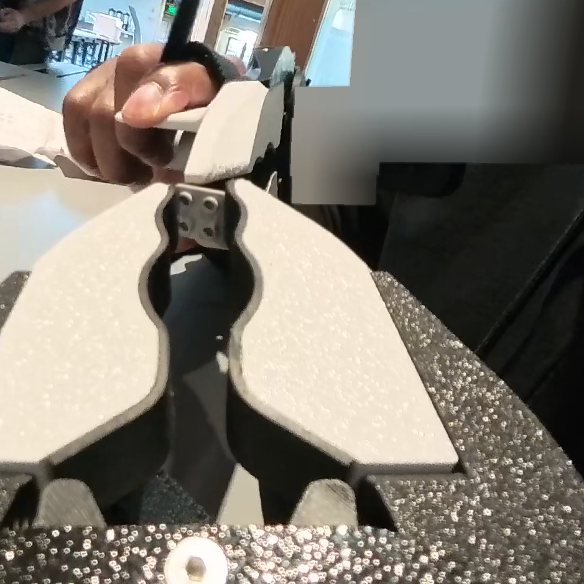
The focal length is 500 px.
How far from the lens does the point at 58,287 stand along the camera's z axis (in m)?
0.084

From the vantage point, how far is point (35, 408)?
0.217 ft

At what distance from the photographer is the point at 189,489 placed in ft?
0.736

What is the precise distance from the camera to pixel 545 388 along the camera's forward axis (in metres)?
0.259

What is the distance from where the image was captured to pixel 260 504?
0.234 metres

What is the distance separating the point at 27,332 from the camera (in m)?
0.075

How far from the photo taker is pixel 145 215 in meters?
0.105
